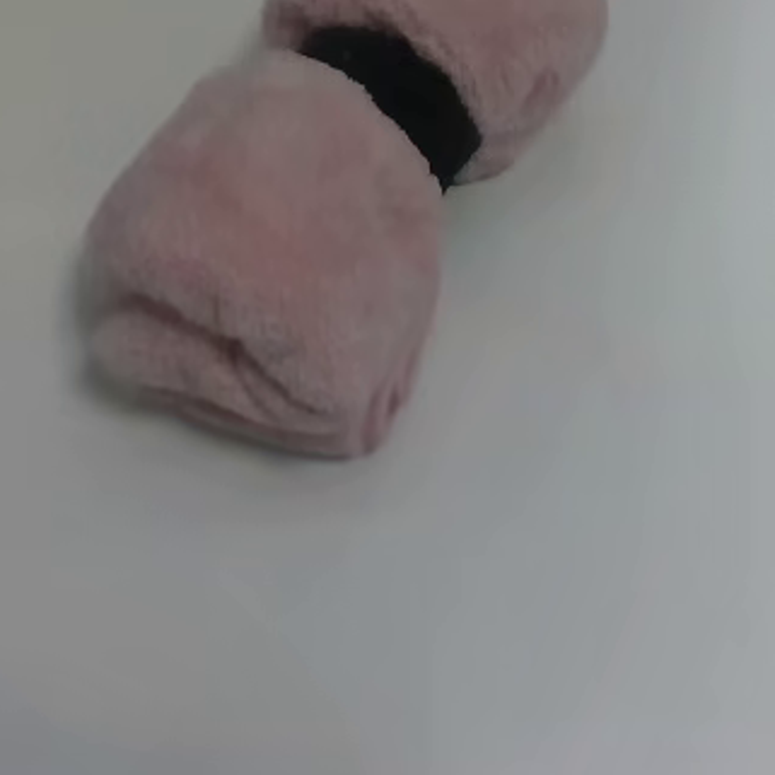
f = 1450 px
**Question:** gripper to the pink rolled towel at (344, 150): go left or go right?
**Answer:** left

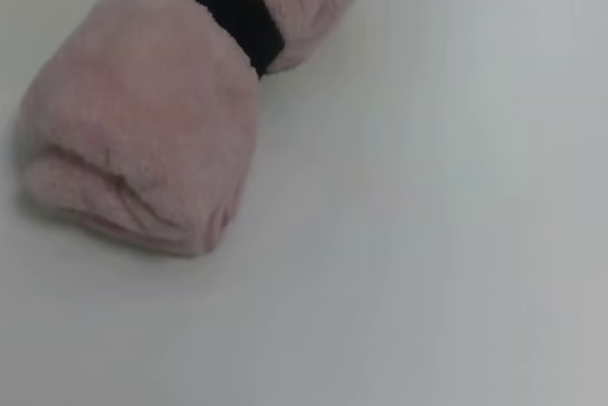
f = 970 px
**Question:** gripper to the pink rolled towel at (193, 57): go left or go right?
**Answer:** left

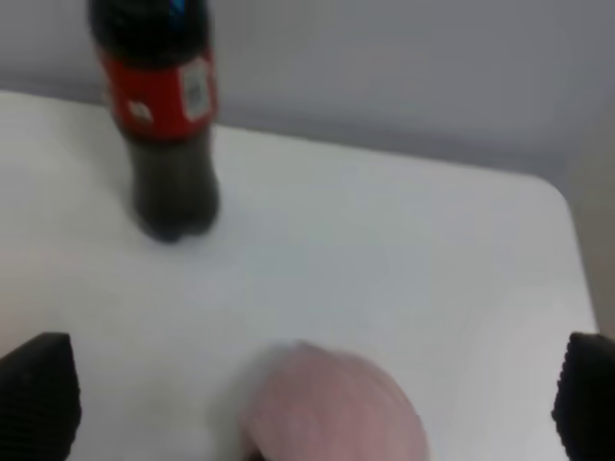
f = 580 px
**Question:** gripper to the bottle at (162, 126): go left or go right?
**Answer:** left

